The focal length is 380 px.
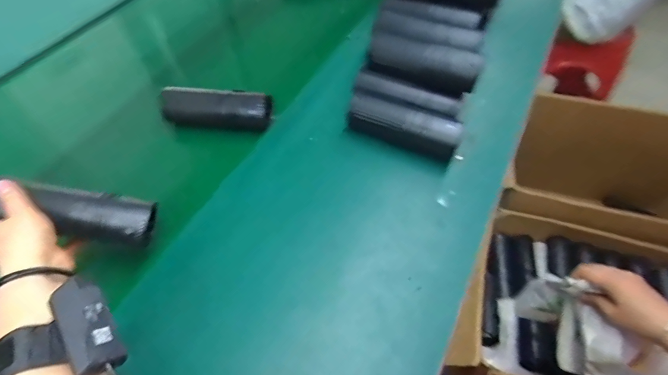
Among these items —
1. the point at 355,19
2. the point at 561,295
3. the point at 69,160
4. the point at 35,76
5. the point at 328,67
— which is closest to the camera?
the point at 561,295

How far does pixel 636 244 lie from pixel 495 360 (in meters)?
0.462

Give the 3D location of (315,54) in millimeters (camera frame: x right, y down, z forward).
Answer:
(-59, -431, 1227)

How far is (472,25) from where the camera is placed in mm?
565

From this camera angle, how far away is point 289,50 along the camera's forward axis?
1263 millimetres

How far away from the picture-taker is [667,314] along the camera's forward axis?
456mm

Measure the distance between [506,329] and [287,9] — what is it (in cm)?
100.2

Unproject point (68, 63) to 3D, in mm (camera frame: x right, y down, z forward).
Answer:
(-1040, -488, 1480)

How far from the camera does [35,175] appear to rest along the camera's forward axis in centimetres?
155.1

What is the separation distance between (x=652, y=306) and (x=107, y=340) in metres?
0.587

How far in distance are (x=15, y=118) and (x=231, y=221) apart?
1527 mm

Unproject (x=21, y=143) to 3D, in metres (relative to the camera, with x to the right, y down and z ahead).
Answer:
(-1.247, -0.176, 1.505)

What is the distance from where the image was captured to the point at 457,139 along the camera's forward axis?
1.694 ft

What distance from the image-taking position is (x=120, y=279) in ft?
1.497

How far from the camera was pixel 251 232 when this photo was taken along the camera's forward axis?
50.7 cm

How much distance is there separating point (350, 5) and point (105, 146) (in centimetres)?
128.2

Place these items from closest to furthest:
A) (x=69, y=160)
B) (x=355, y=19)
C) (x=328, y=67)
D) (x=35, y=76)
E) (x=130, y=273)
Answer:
1. (x=130, y=273)
2. (x=355, y=19)
3. (x=328, y=67)
4. (x=35, y=76)
5. (x=69, y=160)

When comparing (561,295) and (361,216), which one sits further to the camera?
(561,295)

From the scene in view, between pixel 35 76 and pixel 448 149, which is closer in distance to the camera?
pixel 448 149

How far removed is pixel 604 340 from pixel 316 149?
1.523 ft

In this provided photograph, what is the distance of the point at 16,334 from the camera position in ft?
0.905

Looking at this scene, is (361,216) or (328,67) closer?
(361,216)

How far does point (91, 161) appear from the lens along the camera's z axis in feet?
5.369
